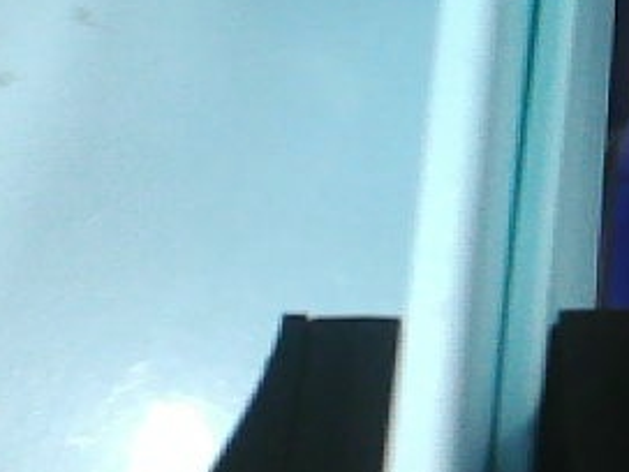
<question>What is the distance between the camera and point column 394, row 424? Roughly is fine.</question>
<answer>Approx. 10 cm</answer>
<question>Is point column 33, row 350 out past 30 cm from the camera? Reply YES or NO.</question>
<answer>NO</answer>
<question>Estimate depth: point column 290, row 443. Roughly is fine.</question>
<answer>Approx. 9 cm</answer>
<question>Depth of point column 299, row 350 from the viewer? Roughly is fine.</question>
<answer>Approx. 10 cm</answer>
